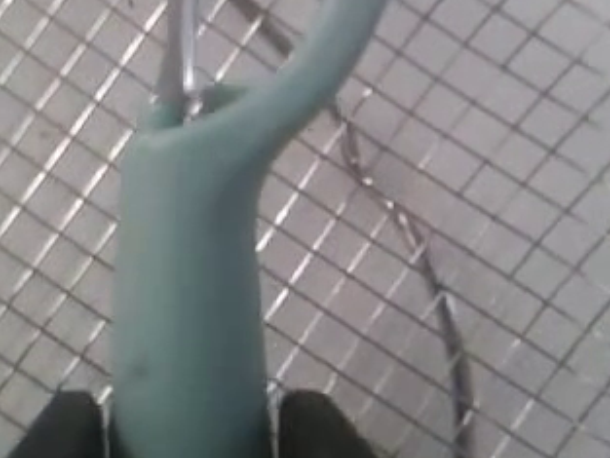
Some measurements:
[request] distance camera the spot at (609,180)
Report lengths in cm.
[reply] approximately 27.5 cm
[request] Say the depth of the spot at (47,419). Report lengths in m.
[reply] approximately 0.107 m
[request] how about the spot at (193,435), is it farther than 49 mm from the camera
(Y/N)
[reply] Y
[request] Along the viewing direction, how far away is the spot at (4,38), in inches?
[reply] approximately 10.1 in
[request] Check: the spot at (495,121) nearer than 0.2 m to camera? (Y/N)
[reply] N
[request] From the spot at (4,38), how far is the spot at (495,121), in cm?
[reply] approximately 13.7 cm
